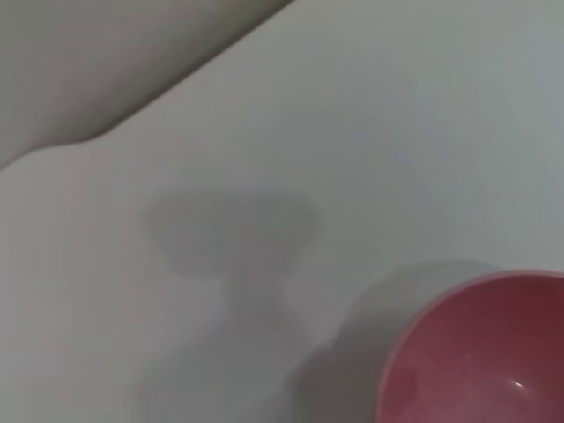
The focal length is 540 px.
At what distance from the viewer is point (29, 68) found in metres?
0.317

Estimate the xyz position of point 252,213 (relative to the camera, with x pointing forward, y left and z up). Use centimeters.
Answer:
(33.5, 1.5, 0.0)

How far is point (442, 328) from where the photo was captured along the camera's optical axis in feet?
0.943

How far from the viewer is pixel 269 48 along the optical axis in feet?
1.247

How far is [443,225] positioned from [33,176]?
26.5 centimetres

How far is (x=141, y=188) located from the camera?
34.7 centimetres

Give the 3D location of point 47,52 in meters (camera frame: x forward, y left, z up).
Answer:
(0.317, 0.134, 0.094)

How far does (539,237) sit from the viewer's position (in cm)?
31.6

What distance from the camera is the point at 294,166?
345 millimetres

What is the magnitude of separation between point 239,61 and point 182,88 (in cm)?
4.4

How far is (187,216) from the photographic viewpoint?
33.7cm

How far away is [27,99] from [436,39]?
0.270m

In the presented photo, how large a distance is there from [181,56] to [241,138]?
0.090 m

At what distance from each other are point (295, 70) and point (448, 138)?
0.369 ft

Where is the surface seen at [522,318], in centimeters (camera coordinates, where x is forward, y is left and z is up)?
(28.0, -12.7, -5.4)

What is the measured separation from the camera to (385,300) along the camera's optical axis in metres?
0.309

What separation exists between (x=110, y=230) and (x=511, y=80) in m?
0.276

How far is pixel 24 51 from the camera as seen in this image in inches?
12.05
